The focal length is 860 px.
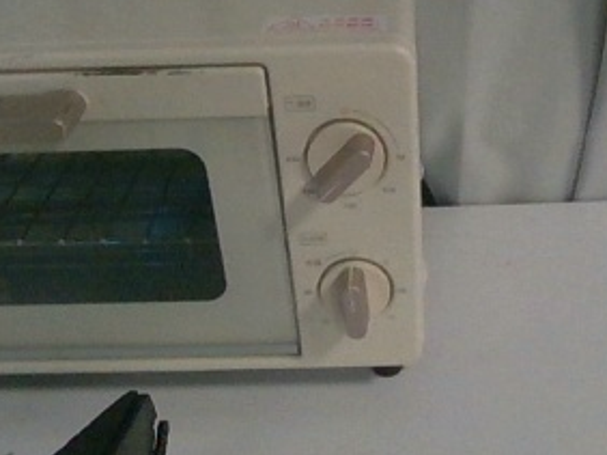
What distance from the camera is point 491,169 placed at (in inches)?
23.65

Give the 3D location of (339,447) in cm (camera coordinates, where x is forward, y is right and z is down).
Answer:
(43.8, 1.9, 11.1)

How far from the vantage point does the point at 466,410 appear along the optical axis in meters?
0.45

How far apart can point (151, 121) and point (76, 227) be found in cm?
7.2

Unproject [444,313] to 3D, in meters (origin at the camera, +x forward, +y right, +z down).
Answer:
(0.526, 0.088, 0.053)

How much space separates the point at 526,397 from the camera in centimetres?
45.6

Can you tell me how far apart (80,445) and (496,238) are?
0.53m

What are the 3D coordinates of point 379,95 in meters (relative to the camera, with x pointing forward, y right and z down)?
(0.359, 0.033, -0.055)

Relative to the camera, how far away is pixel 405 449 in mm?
433

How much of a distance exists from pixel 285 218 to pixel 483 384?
6.23 inches

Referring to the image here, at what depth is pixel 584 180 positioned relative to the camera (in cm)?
60.1

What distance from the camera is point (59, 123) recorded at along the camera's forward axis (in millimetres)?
346

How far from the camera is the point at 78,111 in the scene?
0.36 meters

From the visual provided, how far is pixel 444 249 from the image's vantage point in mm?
586

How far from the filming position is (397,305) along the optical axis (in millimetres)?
414

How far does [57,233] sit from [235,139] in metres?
0.10

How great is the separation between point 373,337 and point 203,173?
0.12 m
